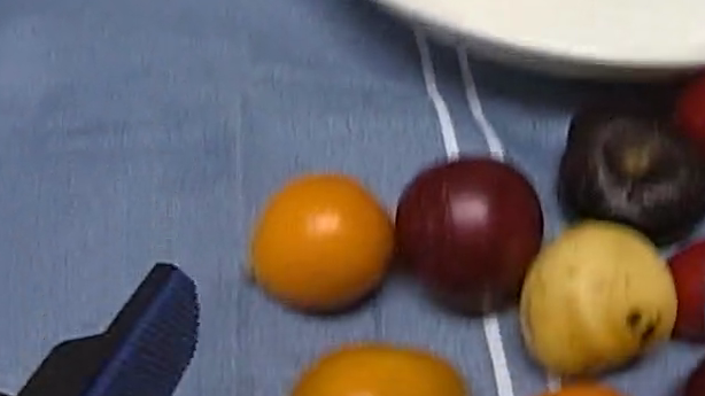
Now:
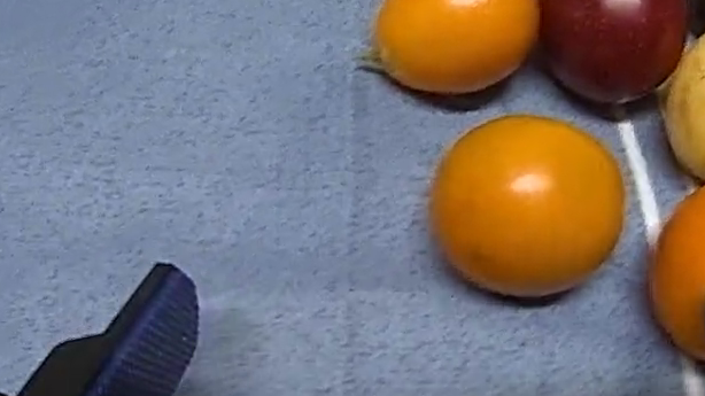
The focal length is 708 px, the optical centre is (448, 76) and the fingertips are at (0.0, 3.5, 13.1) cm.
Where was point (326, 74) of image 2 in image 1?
[216, 289]
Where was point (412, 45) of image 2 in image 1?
[281, 267]
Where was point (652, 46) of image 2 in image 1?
[498, 257]
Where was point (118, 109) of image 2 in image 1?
[45, 323]
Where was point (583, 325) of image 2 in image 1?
out of view
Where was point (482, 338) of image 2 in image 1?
out of view
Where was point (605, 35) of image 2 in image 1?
[452, 251]
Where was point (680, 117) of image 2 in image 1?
[528, 324]
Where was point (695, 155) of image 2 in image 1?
[544, 356]
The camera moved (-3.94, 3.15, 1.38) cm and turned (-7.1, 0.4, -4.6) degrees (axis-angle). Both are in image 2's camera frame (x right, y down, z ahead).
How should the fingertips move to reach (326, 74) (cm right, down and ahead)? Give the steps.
In image 1: (216, 289)
Lens distortion: too large to triangulate
Depth ≈ 17.6 cm
Right of the camera = (x - centre x) · depth / focal length = (326 - 448) · 17.6 / 708 = -3.0 cm
Down from the camera = (y - centre y) · depth / focal length = (74 - 76) · 17.6 / 708 = 0.0 cm
From the fingertips = (right, down, depth) - fingertips = (-3.0, 0.0, 17.6) - (0.0, 3.5, 13.1) = (-3.0, -3.5, 4.5) cm
Between the fingers? no
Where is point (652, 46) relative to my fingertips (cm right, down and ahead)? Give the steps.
In image 1: (498, 257)
Lens distortion: small
With the camera's turn undone = (498, 257) rotated by (7.1, -0.4, 4.6) degrees = (481, 169)
Shift in x = 481 - 652 = -171 px
Pixels from centre = 481 - 448 = 33 px
Depth = (focal length · move right - pixels from centre · move ahead) / shift = (708 · (-3.94) - 33 · 1.38) / (-171) = (-2789.52 - 45.54) / (-171) = -2835.06 / (-171) = 16.6 cm
Right of the camera = (x - centre x) · depth / focal length = (652 - 448) · 16.6 / 708 = 4.8 cm
Down from the camera = (y - centre y) · depth / focal length = (46 - 76) · 16.6 / 708 = -0.7 cm
From the fingertips = (right, down, depth) - fingertips = (4.8, -0.7, 16.6) - (0.0, 3.5, 13.1) = (4.8, -4.2, 3.5) cm
Between the fingers? no
